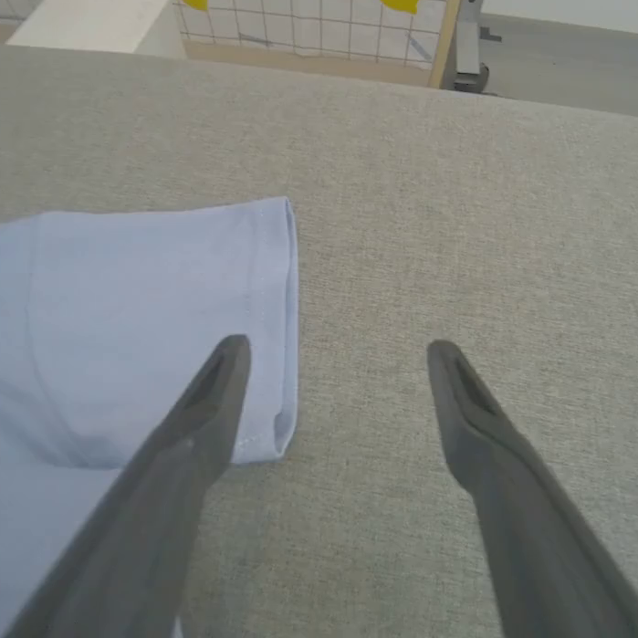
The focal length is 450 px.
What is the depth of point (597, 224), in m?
0.244
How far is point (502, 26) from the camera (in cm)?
87.1
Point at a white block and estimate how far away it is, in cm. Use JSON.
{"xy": [94, 22], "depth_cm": 72.8}
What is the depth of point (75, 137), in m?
0.266
